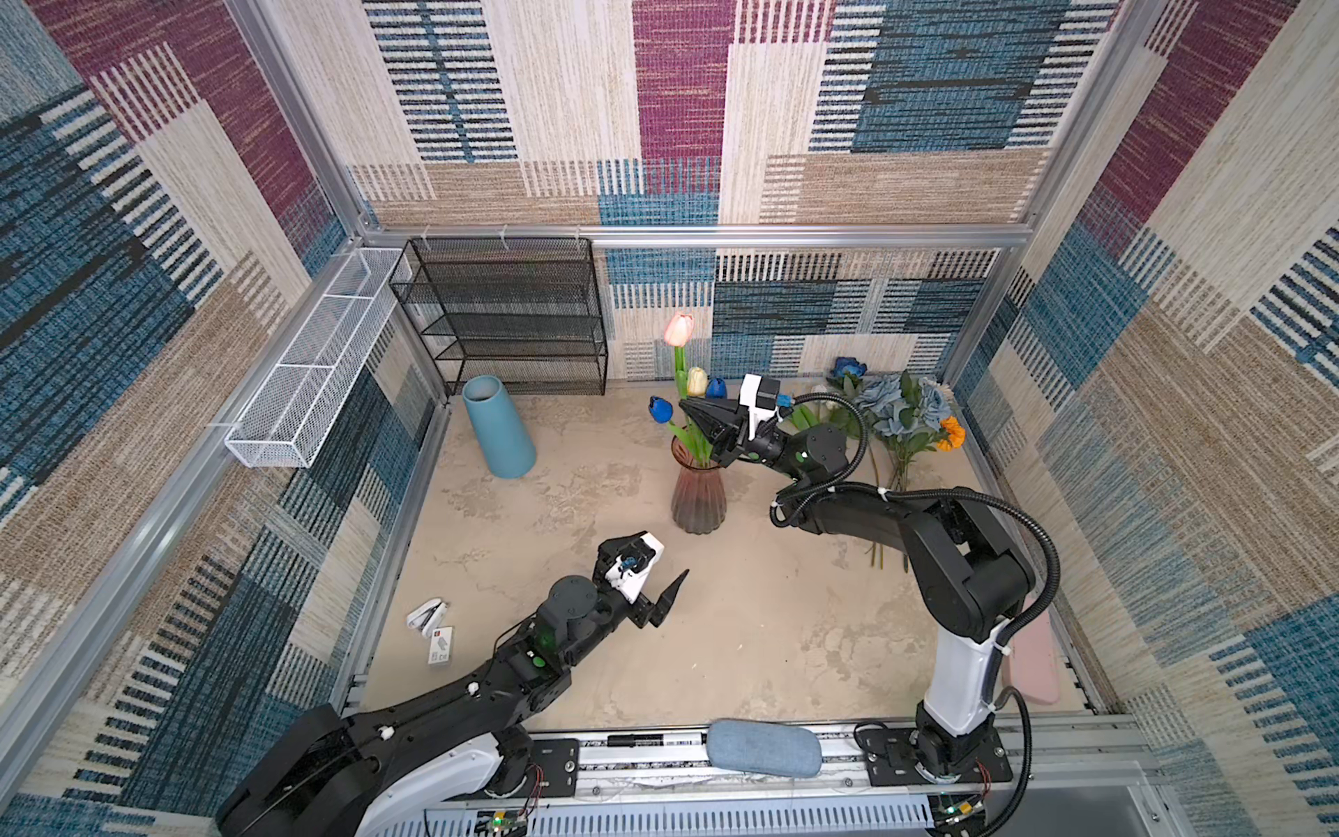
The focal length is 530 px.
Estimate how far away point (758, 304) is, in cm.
113.5
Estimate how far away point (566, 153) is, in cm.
86.6
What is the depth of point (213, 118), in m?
0.66
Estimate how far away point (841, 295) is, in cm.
112.4
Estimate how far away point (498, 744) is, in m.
0.63
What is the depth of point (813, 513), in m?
0.72
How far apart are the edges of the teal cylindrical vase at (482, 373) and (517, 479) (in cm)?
23.9
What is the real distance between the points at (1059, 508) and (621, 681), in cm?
81.4
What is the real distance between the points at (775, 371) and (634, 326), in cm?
36.0
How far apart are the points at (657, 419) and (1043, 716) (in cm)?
74.3
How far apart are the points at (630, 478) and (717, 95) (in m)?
0.68
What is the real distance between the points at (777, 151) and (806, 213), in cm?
13.5
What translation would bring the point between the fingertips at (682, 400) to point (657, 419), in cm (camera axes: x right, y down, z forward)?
-3.7, 2.5, 6.6
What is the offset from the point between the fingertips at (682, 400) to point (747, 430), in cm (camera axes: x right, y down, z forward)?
8.9, 4.2, -2.3
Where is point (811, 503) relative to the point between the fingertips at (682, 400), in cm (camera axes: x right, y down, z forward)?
17.4, 14.1, -3.5
